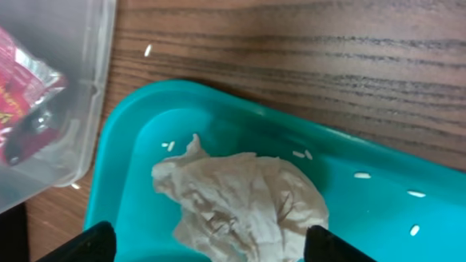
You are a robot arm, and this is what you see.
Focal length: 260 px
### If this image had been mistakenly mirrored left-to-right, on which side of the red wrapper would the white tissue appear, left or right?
Left.

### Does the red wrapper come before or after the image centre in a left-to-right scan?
Before.

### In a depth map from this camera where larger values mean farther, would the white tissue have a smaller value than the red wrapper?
Yes.

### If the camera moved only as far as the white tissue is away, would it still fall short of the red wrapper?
Yes.

